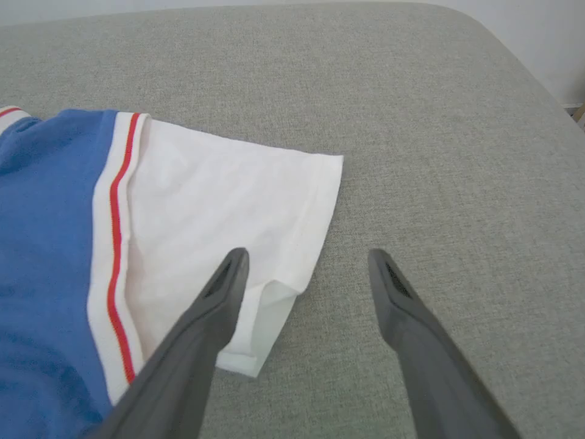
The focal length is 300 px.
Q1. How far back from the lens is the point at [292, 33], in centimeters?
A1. That's 28.0 cm.

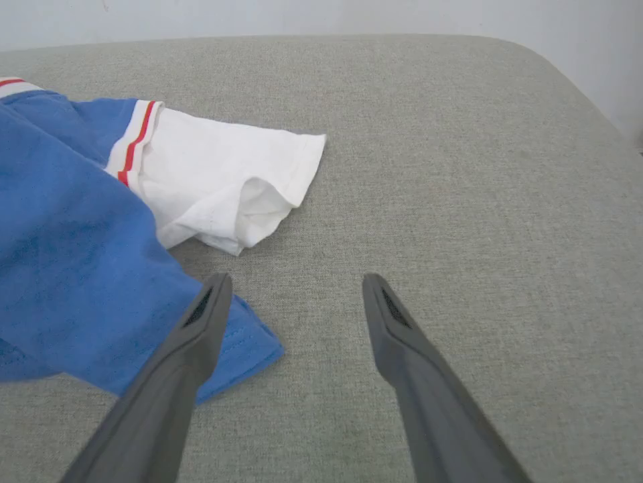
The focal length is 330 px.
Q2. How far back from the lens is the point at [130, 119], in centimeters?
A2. That's 22.0 cm.

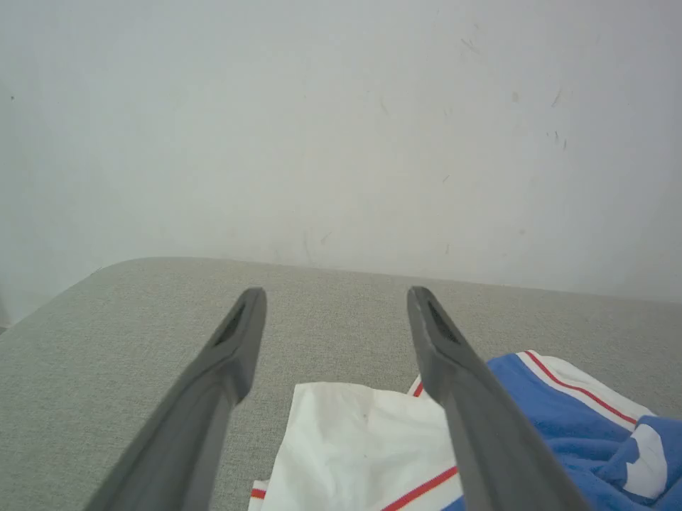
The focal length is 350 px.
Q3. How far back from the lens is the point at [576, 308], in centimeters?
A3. That's 41.8 cm.

